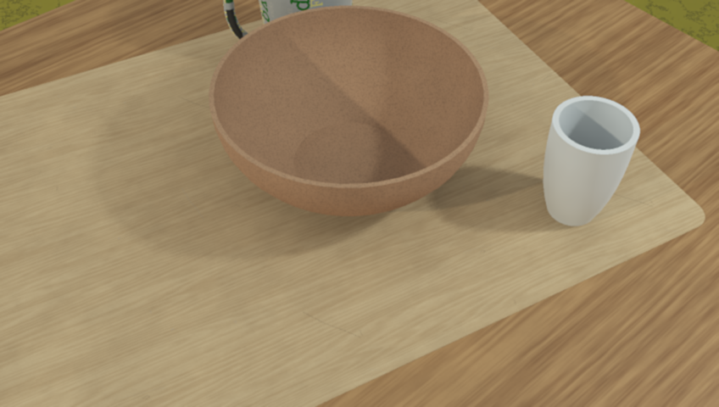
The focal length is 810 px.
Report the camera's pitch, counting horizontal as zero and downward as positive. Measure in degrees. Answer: 48
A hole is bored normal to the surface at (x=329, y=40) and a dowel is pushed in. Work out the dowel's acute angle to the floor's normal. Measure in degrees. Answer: 68
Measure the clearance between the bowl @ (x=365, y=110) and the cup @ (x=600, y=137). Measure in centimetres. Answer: 5
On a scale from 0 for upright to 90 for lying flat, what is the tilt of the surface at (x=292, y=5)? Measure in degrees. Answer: 3
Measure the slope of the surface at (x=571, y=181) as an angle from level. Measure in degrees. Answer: 87
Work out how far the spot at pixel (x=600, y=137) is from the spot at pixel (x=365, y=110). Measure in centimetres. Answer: 21
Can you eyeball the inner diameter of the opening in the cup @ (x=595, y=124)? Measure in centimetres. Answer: 6
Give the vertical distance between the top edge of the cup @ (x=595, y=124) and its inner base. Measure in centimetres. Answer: 9
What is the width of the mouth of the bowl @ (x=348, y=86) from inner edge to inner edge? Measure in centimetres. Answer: 22
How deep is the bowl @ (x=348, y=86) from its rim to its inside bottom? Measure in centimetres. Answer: 8
